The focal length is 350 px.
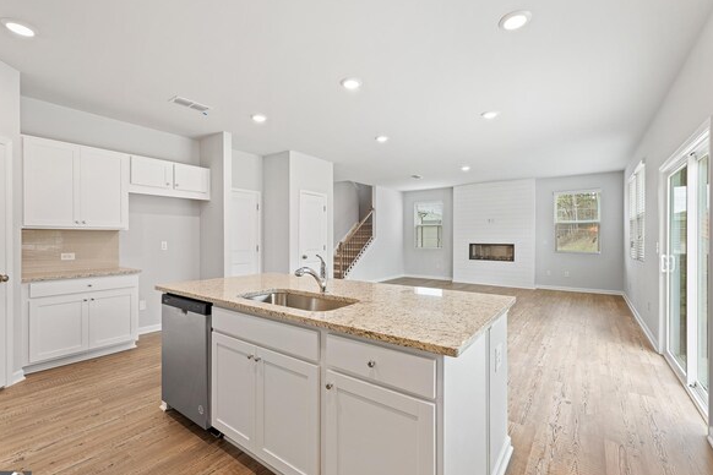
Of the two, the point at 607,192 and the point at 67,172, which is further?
the point at 607,192

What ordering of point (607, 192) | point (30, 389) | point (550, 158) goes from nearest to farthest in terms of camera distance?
point (30, 389)
point (550, 158)
point (607, 192)

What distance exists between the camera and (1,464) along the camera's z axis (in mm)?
1923

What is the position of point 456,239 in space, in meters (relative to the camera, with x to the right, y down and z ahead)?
(2.65, 0.05, 9.55)

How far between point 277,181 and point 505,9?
414 cm

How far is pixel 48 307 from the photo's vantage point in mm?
3206

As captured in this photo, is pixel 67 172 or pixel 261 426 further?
pixel 67 172

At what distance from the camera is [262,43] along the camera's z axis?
2.50m

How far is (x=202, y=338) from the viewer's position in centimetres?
217

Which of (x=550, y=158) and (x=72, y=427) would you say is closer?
(x=72, y=427)

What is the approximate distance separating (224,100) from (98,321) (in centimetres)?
260

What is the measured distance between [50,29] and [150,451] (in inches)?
110

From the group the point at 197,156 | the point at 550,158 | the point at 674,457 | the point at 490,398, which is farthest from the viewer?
the point at 550,158

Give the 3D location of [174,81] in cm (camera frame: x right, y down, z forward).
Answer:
(-162, -139, 308)

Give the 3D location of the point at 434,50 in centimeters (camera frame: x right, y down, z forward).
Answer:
(57, -138, 262)

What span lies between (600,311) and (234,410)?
20.5 feet

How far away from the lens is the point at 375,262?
30.9 ft

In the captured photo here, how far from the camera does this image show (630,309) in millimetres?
6154

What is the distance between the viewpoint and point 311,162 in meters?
5.98

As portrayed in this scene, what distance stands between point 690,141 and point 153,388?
4.62 metres

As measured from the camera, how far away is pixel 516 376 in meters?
3.29

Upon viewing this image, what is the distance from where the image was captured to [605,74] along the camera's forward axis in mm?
3028

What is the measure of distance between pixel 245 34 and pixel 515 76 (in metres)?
2.20
